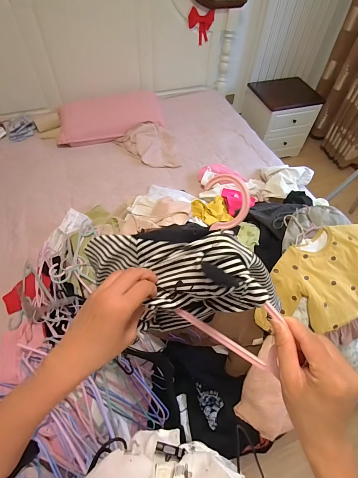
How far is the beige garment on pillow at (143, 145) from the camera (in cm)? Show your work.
Edges: (130, 129), (180, 166)
True size ≈ 36.4 cm
Size in the image = sqrt((180 - 130)^2 + (166 - 129)^2) = 62 px
Focal length ≈ 270 px
Distance = focal length * true size / size in the image = 270 * 36.4 / 62 = 158.5 cm
